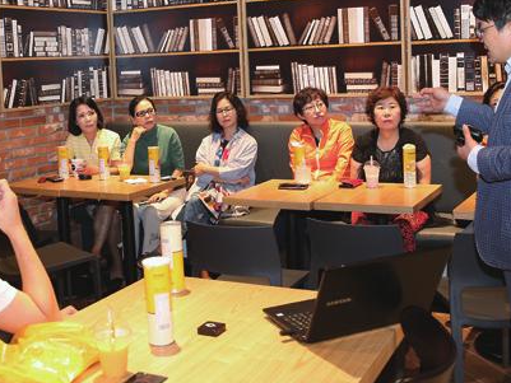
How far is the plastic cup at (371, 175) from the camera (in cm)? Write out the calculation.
Opposite edges: (370, 159), (374, 187)
Physical size ≈ 15.7 cm
Apparent size = sqrt((374 - 370)^2 + (187 - 159)^2) = 28 px
Focal length ≈ 690 px
Depth = focal length * physical size / apparent size = 690 * 15.7 / 28 = 386.9 cm
